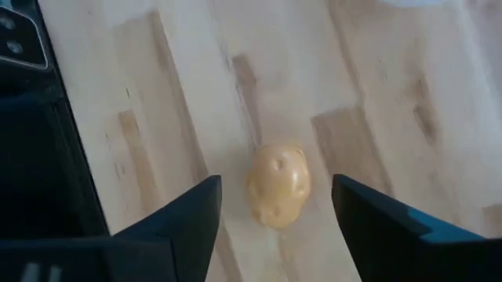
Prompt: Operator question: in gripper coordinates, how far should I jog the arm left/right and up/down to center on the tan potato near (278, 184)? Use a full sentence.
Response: The alignment correction needed for the tan potato near (278, 184) in the gripper's frame is 0.5 cm to the right and 2.8 cm down.

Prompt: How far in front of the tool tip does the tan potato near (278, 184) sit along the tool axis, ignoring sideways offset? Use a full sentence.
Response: Along where the gripper points, the separation between its tips and the tan potato near (278, 184) is 5.0 cm.

